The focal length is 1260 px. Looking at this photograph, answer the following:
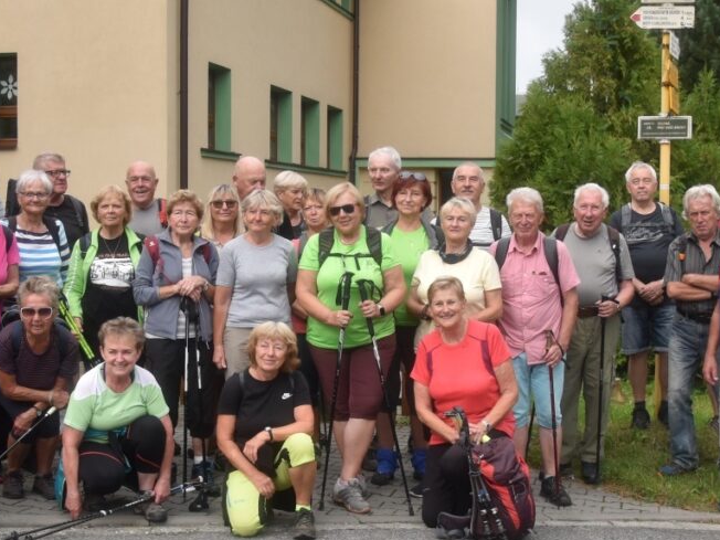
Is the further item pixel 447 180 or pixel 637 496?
pixel 447 180

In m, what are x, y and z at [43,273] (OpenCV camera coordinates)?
(-2.01, 0.02, 7.95)

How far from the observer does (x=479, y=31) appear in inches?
1052

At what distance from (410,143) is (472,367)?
20.2 meters

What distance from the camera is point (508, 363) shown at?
273 inches

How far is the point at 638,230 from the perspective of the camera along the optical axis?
9.36 metres

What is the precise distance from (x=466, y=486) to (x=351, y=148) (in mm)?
20003

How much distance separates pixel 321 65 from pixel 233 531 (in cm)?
1800

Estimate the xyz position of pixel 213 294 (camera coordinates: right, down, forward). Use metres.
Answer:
(-0.90, 0.15, 7.78)

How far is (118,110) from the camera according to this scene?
651 inches

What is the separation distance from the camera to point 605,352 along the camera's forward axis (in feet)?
27.0

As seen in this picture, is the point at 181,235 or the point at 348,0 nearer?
the point at 181,235

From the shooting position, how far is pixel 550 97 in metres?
13.2

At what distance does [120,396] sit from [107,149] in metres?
10.0

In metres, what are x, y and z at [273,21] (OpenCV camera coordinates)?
(-1.42, -4.07, 20.71)

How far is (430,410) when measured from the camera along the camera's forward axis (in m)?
6.95

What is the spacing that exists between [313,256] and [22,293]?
67.8 inches

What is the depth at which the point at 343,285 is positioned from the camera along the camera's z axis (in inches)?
292

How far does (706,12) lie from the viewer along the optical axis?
27319mm

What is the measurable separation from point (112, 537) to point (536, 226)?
3.08 m

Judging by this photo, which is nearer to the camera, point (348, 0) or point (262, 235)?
point (262, 235)
